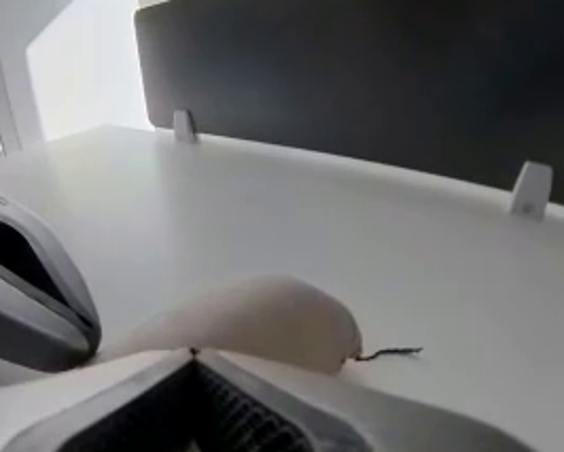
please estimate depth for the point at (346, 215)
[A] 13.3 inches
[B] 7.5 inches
A
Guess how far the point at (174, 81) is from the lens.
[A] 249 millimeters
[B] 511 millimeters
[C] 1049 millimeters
B
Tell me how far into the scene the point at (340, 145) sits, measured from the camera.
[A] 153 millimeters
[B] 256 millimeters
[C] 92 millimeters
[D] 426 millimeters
D
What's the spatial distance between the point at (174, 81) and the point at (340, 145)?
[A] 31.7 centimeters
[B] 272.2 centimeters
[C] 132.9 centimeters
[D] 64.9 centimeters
A
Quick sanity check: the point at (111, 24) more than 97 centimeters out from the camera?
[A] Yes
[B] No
B
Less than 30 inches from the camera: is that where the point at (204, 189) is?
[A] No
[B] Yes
B
